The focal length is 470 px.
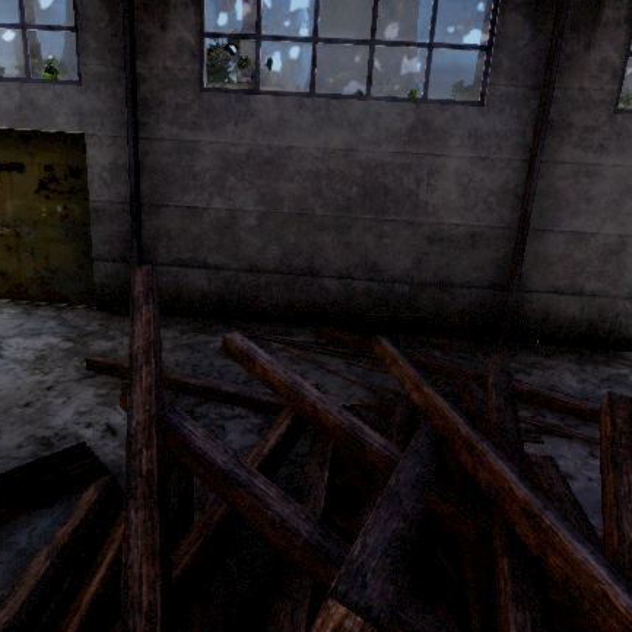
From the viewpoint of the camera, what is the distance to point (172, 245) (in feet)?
32.8

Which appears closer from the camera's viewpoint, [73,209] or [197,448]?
[197,448]

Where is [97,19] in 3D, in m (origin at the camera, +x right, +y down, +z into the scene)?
(-4.27, -5.78, 8.52)

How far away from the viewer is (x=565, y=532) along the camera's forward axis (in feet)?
9.59

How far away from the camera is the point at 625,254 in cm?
961

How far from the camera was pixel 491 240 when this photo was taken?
963cm

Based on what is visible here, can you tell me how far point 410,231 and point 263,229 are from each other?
3.09 metres

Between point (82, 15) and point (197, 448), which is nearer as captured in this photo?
point (197, 448)

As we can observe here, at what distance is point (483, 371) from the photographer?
8.40 metres

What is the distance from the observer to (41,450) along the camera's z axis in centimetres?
593

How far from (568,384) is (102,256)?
382 inches

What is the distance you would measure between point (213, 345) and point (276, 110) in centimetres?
482

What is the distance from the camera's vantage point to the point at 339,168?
365 inches

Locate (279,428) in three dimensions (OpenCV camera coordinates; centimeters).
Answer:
(-39, 115, 501)

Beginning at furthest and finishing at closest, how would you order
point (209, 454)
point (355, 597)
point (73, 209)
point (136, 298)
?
1. point (73, 209)
2. point (136, 298)
3. point (209, 454)
4. point (355, 597)

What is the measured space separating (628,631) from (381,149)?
327 inches

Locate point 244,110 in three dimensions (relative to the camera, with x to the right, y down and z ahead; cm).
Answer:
(-144, -413, 897)

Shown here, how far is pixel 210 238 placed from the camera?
9895 millimetres

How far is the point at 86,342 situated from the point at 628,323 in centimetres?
1109

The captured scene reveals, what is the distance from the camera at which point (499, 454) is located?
12.6 ft

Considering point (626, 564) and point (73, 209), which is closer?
point (626, 564)

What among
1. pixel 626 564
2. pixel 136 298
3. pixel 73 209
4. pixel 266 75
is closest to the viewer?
pixel 626 564

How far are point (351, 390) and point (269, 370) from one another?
2731mm
